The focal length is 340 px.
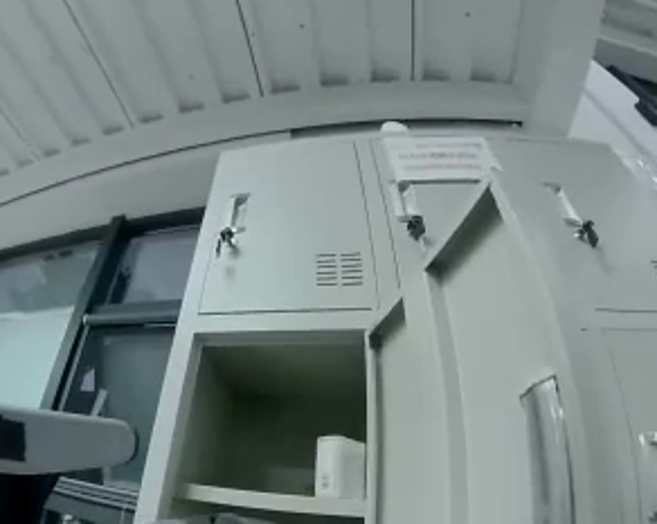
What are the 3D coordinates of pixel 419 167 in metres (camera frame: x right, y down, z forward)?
(0.174, -0.179, 0.681)

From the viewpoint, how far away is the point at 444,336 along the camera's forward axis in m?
0.303

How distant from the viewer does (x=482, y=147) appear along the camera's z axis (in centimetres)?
72.4

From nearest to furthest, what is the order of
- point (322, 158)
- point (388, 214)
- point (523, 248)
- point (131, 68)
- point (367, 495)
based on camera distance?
point (523, 248) → point (367, 495) → point (388, 214) → point (322, 158) → point (131, 68)

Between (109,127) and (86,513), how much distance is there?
2.018 meters

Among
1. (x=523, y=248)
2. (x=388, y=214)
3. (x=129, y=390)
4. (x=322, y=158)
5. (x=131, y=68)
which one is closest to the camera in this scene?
(x=523, y=248)

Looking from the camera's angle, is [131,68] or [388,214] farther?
[131,68]

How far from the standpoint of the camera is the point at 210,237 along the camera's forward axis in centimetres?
58.7

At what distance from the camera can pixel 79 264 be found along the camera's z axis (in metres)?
1.698

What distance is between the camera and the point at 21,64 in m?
1.283

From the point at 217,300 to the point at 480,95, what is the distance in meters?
1.746

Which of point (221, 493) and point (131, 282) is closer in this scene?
point (221, 493)

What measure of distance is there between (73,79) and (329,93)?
1.334 m

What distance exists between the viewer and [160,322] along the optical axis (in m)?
1.329

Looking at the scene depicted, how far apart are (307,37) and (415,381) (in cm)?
169.7

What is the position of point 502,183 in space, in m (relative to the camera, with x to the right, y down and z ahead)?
(0.130, -0.061, 0.262)

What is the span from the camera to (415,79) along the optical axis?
1.760m

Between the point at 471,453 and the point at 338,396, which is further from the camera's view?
the point at 338,396

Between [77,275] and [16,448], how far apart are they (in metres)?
2.018

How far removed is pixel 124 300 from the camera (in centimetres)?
154.5

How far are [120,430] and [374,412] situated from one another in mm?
306

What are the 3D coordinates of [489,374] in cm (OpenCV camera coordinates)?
(12.2, 7.6, 24.6)

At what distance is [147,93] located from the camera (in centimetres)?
162.4
